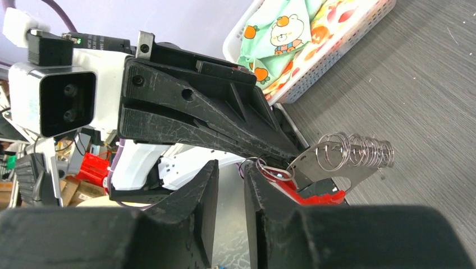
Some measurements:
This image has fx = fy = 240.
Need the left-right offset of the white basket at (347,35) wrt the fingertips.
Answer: 0.206 m right.
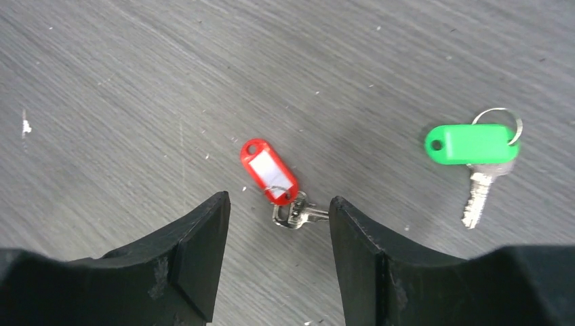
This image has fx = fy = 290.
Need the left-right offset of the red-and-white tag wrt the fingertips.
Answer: 0.009 m left.
